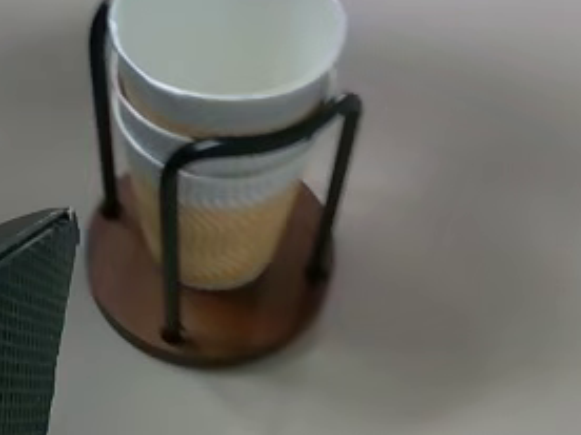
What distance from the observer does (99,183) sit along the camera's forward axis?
35.7 centimetres

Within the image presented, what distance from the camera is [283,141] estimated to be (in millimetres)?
237

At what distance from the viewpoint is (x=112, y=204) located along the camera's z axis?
13.45 inches

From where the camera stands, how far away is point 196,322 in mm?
323

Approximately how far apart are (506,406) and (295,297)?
0.294 feet

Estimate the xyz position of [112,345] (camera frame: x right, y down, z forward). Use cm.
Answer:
(-6.7, 4.8, 32.0)

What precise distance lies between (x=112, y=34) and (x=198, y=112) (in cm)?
3.7

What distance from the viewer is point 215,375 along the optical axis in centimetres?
31.9

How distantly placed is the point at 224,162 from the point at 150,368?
0.10 meters

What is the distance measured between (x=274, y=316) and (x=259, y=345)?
0.044ft

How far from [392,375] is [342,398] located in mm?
22

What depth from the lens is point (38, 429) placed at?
9.0 cm

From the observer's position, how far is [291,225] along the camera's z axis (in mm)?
350

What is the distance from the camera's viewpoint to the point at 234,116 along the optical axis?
0.775 feet

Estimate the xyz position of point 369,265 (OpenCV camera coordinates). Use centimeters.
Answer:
(3.3, 2.0, 35.1)

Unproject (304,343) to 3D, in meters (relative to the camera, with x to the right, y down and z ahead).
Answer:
(0.006, 0.048, 0.330)

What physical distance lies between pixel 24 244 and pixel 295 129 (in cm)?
15.7

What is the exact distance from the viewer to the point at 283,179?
0.27 m
